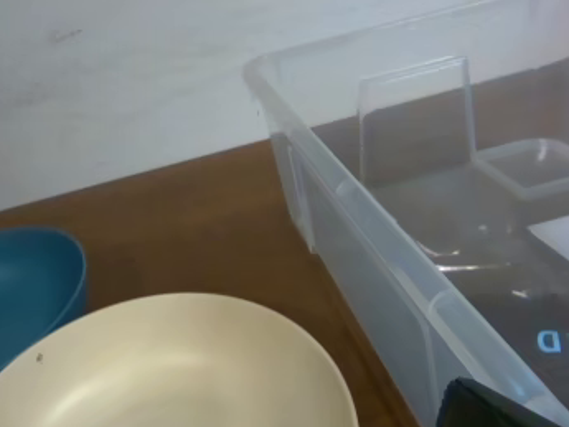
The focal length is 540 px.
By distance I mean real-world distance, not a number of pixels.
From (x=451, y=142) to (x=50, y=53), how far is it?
394 millimetres

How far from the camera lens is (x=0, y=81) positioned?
0.512 meters

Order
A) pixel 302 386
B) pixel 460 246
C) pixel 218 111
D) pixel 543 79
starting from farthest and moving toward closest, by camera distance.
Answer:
pixel 218 111 → pixel 543 79 → pixel 460 246 → pixel 302 386

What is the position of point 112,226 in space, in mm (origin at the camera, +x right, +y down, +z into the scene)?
(-168, 13, 507)

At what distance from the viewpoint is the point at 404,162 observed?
0.498 metres

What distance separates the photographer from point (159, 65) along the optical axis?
0.557 metres

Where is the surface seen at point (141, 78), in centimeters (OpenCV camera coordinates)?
(-15.3, -14.5, 55.7)

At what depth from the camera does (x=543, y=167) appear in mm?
485

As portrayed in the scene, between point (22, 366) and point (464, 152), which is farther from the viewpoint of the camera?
point (464, 152)

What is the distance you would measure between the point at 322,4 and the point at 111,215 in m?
0.315

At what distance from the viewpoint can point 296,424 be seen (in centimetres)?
27.1

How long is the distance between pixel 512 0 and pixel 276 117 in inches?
9.94

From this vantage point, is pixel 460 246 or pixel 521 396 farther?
pixel 460 246

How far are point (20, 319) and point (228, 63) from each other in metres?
0.340

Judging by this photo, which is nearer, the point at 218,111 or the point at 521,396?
the point at 521,396

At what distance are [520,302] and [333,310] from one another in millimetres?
111

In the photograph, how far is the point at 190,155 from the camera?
615mm

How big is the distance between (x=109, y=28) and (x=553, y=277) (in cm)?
44.1

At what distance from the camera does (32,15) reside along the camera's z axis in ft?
1.625

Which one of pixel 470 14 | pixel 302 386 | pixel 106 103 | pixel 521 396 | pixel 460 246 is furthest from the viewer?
pixel 106 103

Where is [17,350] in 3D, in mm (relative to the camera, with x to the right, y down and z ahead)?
(-196, 101, 367)

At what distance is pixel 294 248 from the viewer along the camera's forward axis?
0.439 meters

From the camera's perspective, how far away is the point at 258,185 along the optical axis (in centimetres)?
54.1
